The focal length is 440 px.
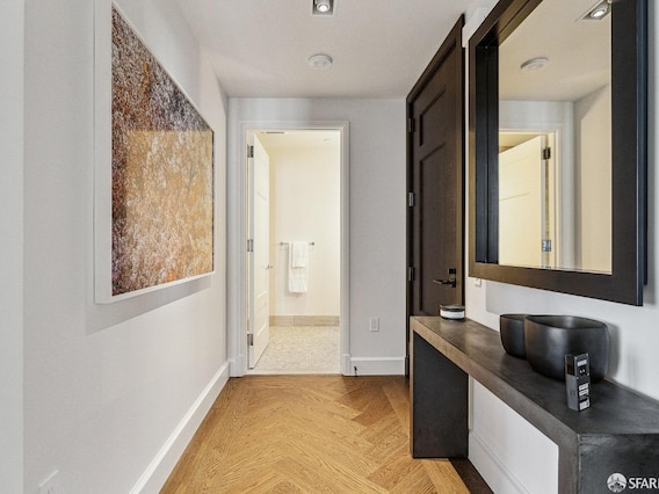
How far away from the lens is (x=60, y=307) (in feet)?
3.72

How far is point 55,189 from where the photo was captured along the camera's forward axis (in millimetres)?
1110

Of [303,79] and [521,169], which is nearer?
[521,169]

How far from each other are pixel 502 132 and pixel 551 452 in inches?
46.8

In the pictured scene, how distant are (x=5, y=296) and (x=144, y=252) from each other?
2.75 feet

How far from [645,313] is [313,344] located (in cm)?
377

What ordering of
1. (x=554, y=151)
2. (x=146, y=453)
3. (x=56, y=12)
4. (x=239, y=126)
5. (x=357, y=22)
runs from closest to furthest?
(x=56, y=12) → (x=554, y=151) → (x=146, y=453) → (x=357, y=22) → (x=239, y=126)

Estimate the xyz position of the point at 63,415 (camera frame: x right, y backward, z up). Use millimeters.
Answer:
(-705, -1149, -447)

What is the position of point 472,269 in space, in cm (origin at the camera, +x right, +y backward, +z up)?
(65, -205, -10)

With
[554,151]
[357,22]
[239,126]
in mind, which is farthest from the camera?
[239,126]

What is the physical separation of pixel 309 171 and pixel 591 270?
464cm

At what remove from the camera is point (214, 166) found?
9.53 ft

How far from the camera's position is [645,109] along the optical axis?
1.09 metres

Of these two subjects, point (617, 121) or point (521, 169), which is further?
point (521, 169)

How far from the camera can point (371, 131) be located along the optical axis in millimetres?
3578

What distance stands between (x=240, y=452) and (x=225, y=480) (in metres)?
0.27

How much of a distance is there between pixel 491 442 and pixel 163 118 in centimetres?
199

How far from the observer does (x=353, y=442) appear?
93.9 inches

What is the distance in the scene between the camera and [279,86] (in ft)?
10.7

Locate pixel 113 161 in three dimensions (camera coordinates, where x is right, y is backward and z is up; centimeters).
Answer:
(-68, -136, 27)

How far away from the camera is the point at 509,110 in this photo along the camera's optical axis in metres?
1.76

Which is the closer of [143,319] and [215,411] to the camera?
[143,319]

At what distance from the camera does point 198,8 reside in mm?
2199
